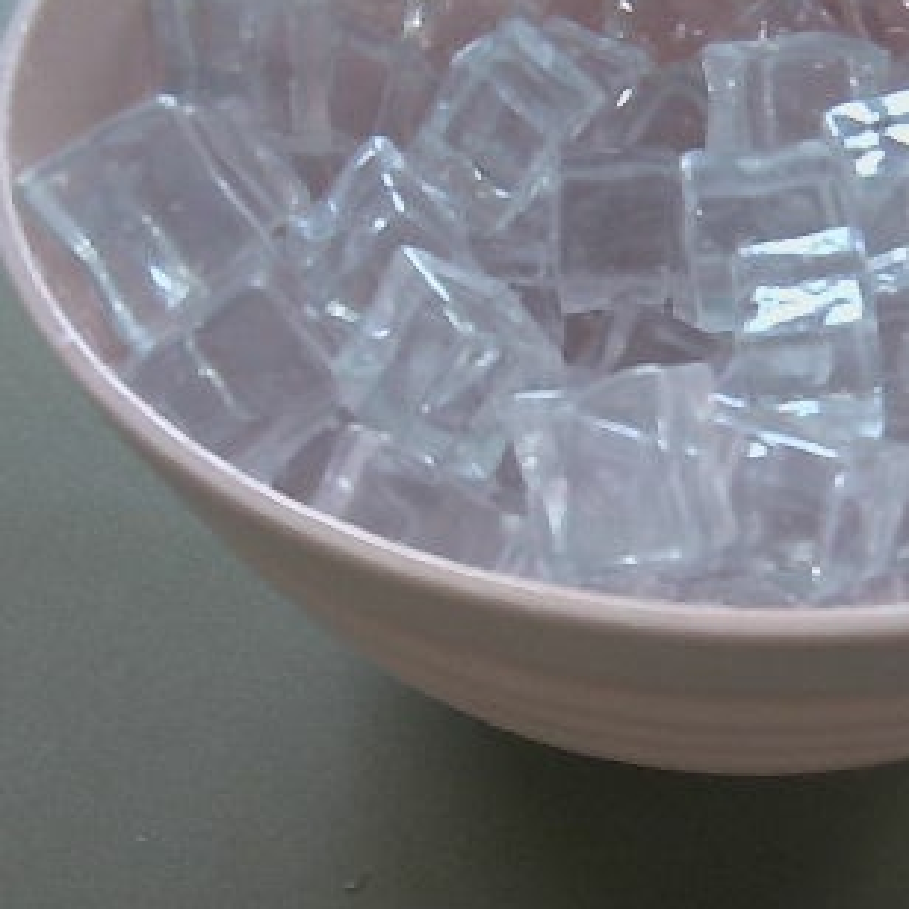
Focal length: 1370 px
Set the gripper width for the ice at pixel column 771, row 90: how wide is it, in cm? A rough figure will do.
3 cm wide.
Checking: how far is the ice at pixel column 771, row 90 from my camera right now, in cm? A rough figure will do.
22 cm or so.
